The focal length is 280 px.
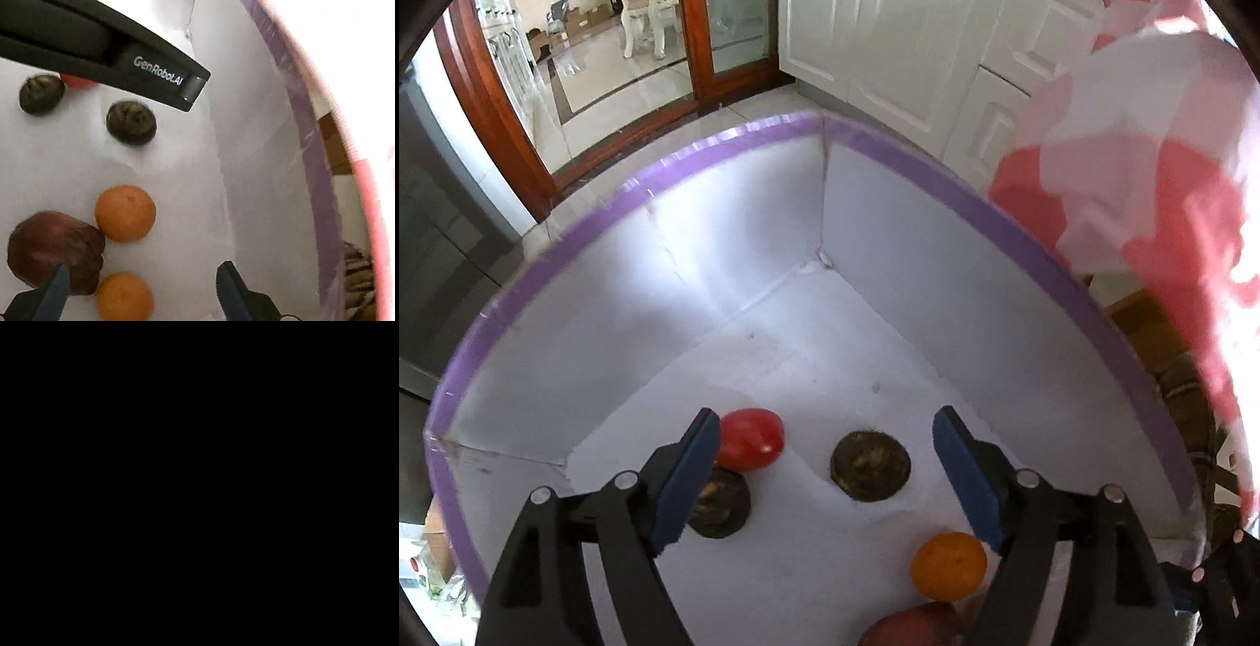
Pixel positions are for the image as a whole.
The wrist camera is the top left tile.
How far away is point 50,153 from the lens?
8.45 inches

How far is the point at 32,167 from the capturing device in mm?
206

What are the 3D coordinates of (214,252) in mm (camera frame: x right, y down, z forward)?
(15, 74, 218)

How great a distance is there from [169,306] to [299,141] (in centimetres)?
15.2

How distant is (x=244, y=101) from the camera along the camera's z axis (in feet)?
0.66

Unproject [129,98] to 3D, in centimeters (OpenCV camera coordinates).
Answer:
(-6.1, -5.9, 25.2)

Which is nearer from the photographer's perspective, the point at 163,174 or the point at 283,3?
the point at 283,3

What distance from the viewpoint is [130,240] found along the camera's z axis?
197mm

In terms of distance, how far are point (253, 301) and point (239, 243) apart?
13.6cm

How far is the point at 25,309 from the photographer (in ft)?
0.22

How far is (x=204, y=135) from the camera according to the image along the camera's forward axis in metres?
0.25

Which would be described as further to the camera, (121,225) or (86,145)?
(86,145)

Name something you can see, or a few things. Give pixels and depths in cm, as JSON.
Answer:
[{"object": "apple", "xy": [56, 251], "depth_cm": 15.6}]

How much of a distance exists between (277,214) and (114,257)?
0.408 feet

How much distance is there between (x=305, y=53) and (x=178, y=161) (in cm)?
16.3

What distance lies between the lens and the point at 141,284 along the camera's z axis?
0.613ft

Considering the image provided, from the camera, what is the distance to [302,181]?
144mm
